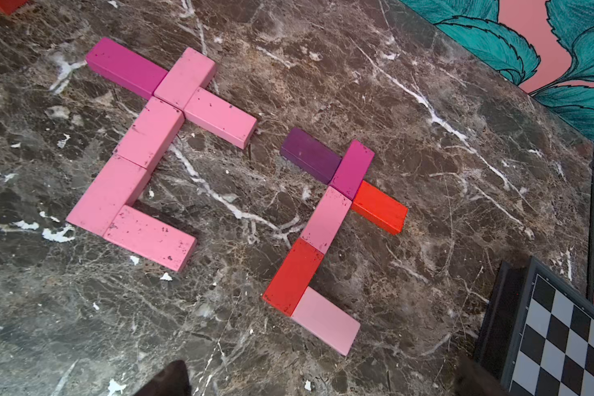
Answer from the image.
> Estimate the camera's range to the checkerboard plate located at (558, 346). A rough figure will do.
approximately 11 in
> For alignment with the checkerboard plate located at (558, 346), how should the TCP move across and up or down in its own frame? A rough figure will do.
right by 10 in, then down by 6 in
